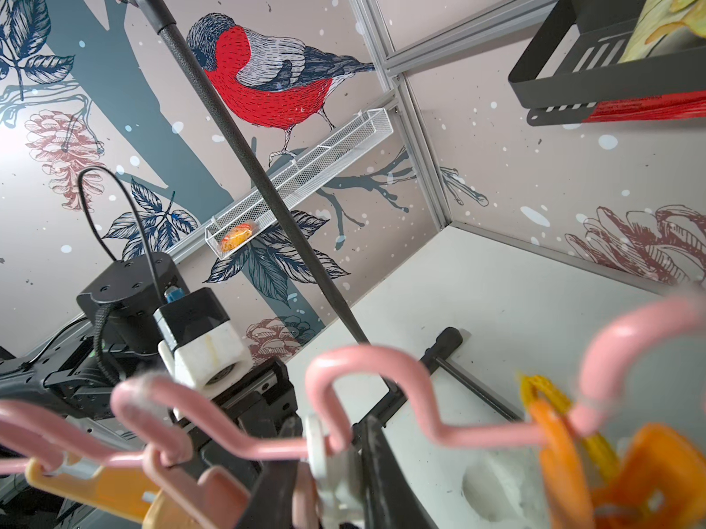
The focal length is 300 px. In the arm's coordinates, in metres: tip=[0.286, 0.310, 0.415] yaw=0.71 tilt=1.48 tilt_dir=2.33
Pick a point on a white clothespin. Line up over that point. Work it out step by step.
White clothespin: at (336, 472)
Where the gripper would land: (329, 431)
Error right in the image ≈ 0.006 m
Error up in the image ≈ -0.016 m
Image right, in the arm's axes = (cos(yaw), sin(yaw)) = (cos(0.71), sin(0.71)) = (0.758, 0.652)
Image up, in the arm's axes = (-sin(yaw), cos(yaw)) = (-0.652, 0.758)
Move = error right × image right + error up × image up = 0.006 × (0.758, 0.652) + (-0.016) × (-0.652, 0.758) = (0.015, -0.008) m
Goal = tip + move = (0.286, 0.310) + (0.015, -0.008) = (0.301, 0.302) m
Distance to move = √(0.015² + (-0.008)²) = 0.017 m
Lined up already (within 0.02 m)? 0.017 < 0.02, so yes
